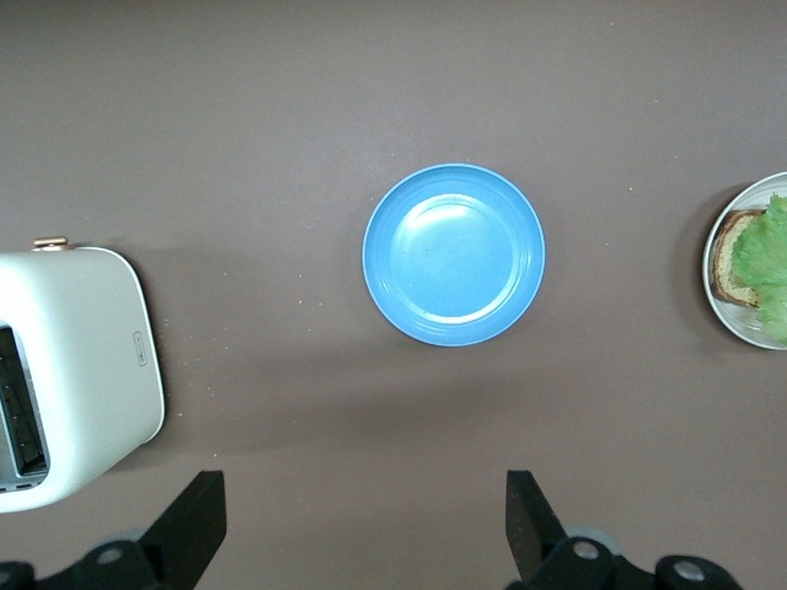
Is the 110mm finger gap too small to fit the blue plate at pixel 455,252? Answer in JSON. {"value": true}
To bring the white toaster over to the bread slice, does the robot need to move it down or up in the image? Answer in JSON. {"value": "up"}
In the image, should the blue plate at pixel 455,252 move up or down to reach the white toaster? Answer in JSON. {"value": "down"}
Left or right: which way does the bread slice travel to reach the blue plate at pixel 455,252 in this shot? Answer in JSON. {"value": "left"}
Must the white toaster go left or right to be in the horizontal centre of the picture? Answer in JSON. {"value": "right"}
